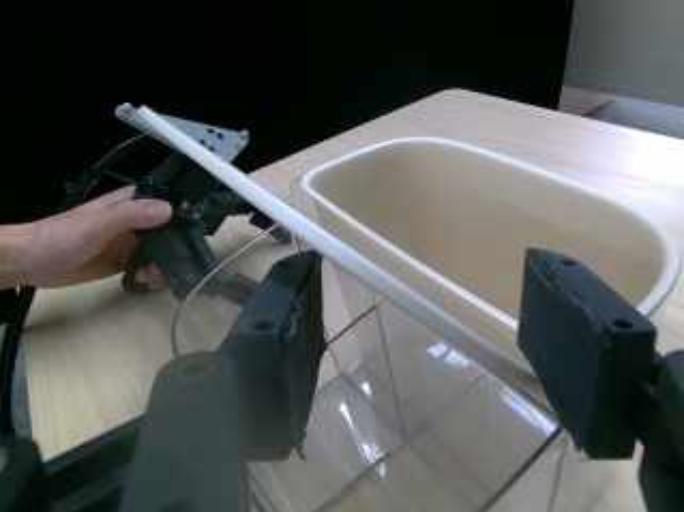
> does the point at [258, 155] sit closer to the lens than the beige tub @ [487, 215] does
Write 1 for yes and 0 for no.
0
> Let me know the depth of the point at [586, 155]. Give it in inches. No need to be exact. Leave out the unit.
18
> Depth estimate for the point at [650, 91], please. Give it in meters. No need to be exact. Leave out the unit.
1.49
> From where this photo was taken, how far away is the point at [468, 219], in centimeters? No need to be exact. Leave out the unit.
24
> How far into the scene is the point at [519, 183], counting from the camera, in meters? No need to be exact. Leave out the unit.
0.20
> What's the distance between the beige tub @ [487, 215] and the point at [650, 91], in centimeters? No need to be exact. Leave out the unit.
168
